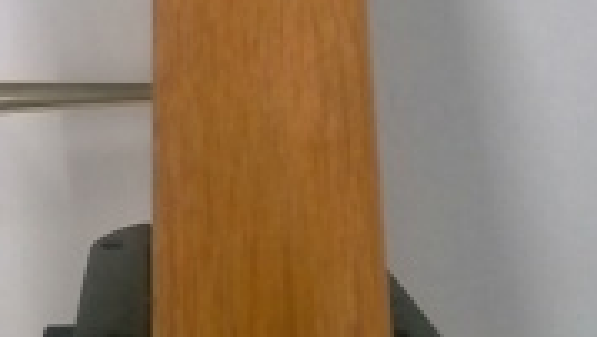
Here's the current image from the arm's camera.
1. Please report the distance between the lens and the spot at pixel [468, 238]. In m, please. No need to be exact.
0.19 m
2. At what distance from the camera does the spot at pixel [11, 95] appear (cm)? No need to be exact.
20 cm
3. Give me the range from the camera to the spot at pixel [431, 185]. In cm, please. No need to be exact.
19 cm
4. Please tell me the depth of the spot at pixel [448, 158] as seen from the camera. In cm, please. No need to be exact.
19 cm
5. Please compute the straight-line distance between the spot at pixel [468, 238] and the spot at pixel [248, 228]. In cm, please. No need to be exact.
12 cm
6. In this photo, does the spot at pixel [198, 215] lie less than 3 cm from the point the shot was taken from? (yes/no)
no
